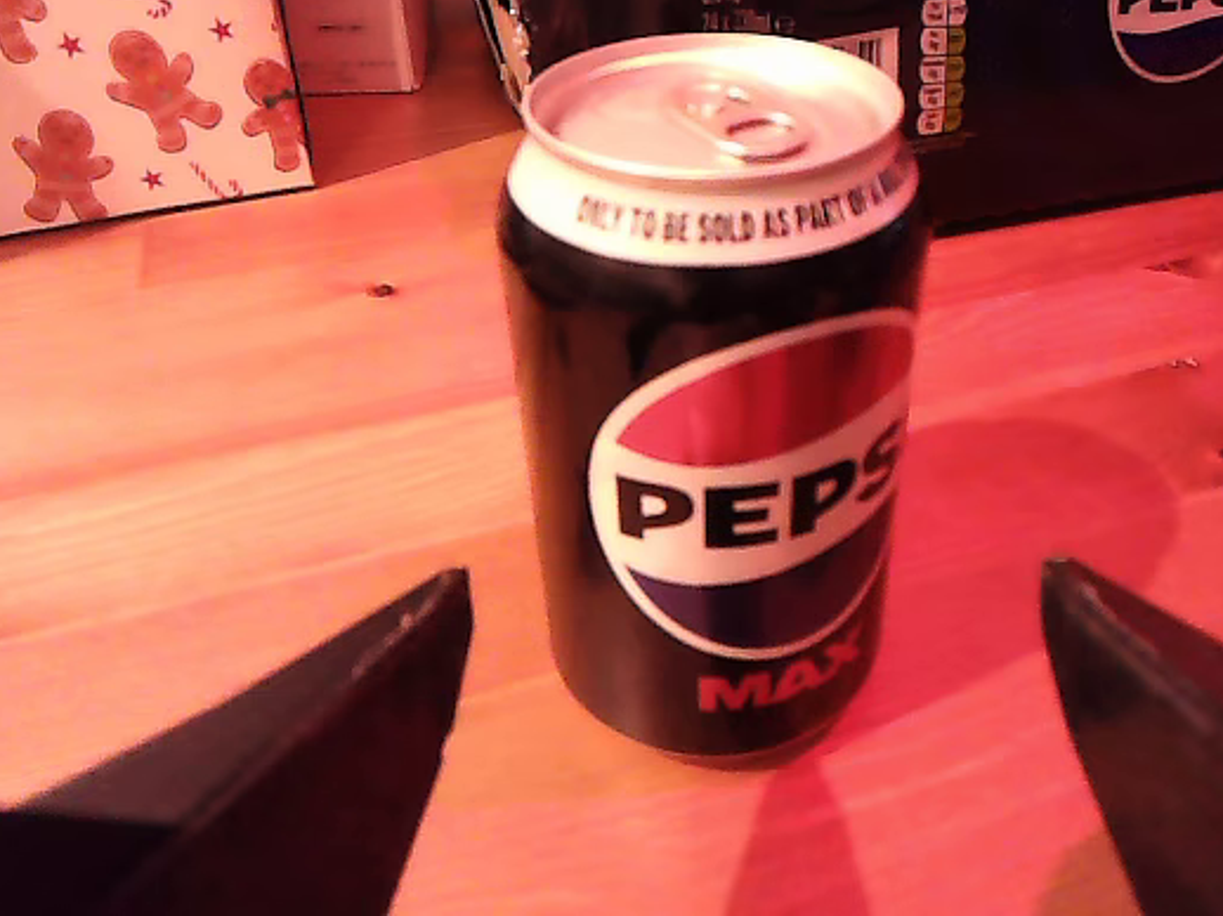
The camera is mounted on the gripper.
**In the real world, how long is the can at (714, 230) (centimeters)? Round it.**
roughly 12 centimeters

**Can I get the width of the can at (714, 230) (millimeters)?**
roughly 58 millimeters

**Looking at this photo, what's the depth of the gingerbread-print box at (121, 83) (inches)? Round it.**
roughly 14 inches

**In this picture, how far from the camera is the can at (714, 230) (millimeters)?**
roughly 133 millimeters

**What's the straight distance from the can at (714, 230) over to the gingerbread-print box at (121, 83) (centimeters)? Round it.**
roughly 29 centimeters

